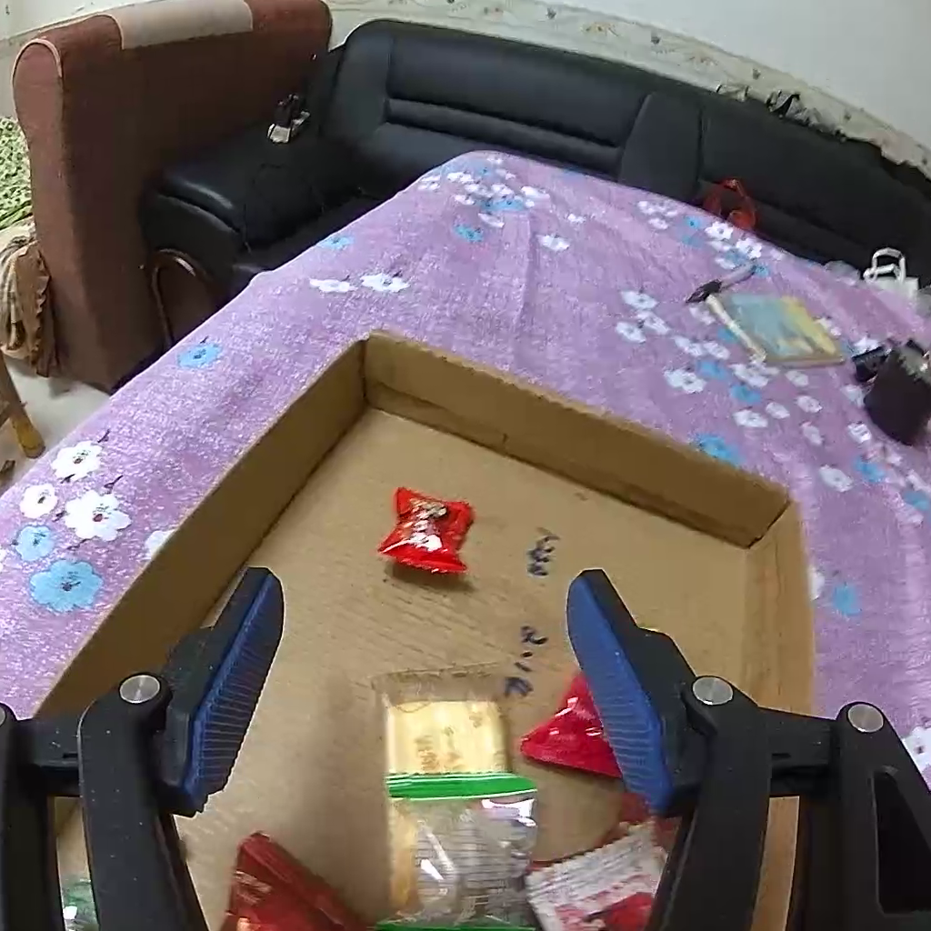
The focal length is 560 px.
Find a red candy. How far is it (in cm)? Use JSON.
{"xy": [425, 530], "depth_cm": 19.5}
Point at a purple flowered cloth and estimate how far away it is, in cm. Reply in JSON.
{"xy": [340, 295], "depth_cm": 31.5}
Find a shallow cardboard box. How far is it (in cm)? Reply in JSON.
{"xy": [578, 430], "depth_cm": 22.6}
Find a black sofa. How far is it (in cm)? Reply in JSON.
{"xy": [525, 104], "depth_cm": 119.8}
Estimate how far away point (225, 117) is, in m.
1.175
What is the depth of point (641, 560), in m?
0.212
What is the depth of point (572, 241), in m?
0.437
